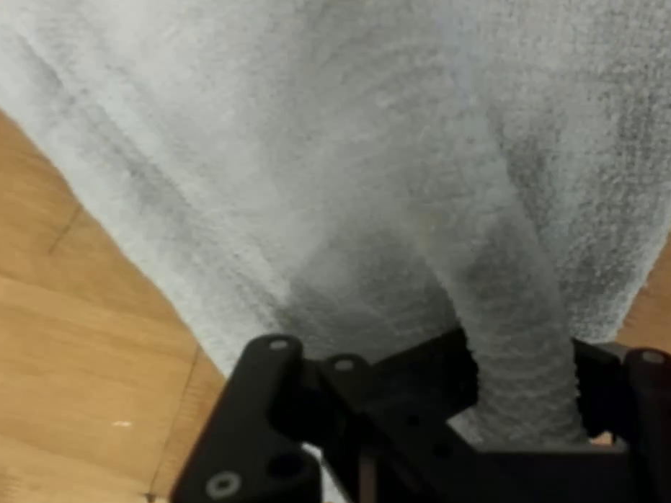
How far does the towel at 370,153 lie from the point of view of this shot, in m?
0.137 m or so.
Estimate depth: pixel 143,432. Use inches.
7.8 in, roughly.
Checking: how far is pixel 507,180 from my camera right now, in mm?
I'd estimate 131 mm.
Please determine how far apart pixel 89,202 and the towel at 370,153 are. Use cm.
It's about 7.7 cm.
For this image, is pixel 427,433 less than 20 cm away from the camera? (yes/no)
yes
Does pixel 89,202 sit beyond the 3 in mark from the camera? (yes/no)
yes
